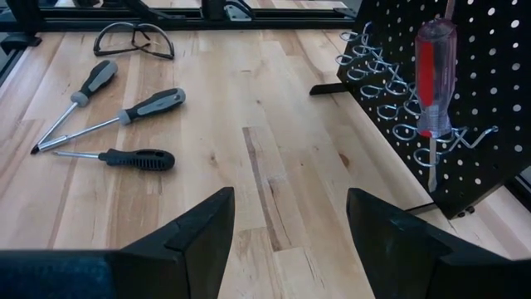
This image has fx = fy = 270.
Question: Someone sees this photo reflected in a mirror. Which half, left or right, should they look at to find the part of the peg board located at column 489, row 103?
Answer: Left.

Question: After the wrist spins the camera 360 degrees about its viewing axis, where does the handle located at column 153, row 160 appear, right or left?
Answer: Left.

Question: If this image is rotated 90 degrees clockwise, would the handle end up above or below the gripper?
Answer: Above.

